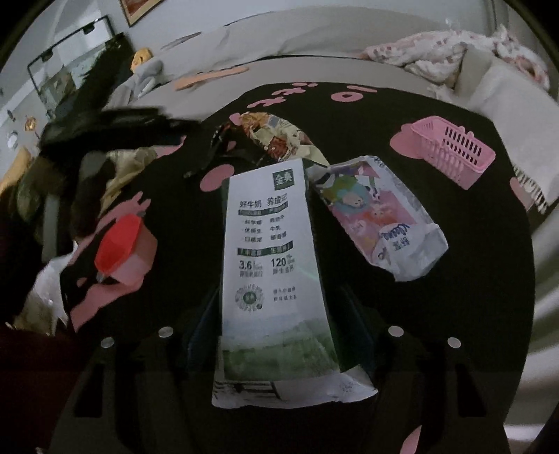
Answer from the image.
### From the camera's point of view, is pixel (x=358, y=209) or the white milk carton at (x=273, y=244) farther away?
pixel (x=358, y=209)

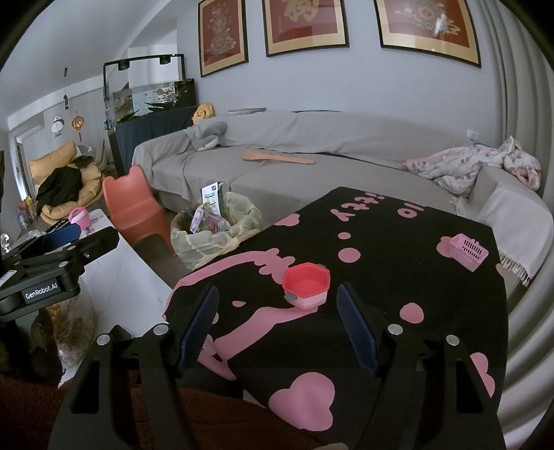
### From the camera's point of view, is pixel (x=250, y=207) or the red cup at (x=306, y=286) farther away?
pixel (x=250, y=207)

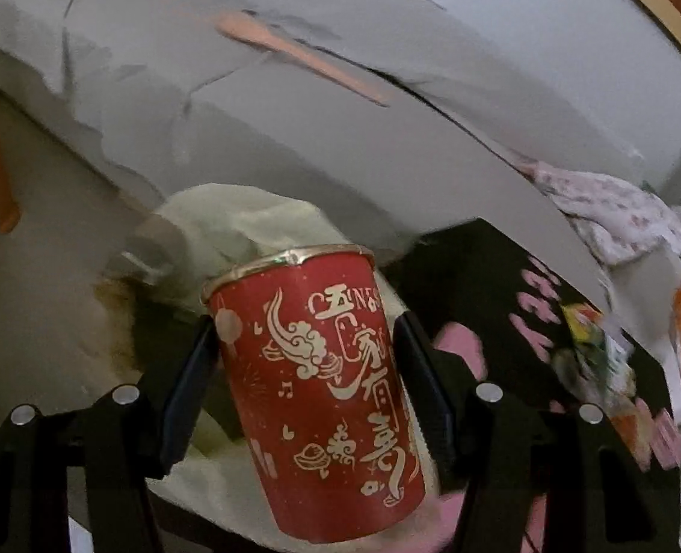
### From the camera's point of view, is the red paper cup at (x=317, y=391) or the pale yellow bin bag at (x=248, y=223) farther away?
pale yellow bin bag

